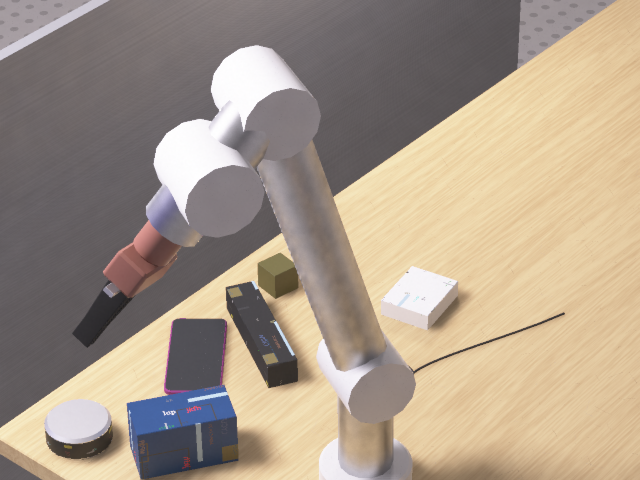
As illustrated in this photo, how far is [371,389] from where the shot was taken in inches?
99.46

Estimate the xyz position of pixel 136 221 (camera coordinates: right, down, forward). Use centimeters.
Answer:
(-28.7, -2.9, 336.5)

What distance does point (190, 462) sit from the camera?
2689 mm

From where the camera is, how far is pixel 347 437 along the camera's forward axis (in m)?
2.602

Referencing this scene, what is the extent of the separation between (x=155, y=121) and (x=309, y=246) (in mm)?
965

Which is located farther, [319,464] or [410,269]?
[410,269]

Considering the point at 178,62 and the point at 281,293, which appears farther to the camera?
the point at 178,62

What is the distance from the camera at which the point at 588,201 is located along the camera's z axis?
3.164 m

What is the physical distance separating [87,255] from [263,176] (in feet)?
3.310

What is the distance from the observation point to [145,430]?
8.685ft

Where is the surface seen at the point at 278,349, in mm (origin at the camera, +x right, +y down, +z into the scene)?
(-55, 144, 2830)

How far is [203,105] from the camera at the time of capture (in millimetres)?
3387

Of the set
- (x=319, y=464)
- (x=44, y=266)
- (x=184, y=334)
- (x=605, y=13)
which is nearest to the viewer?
(x=319, y=464)

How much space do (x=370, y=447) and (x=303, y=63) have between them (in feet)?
3.624

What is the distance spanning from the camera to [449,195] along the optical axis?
3.180m

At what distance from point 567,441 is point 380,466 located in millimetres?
264

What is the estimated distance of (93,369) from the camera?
2861 mm
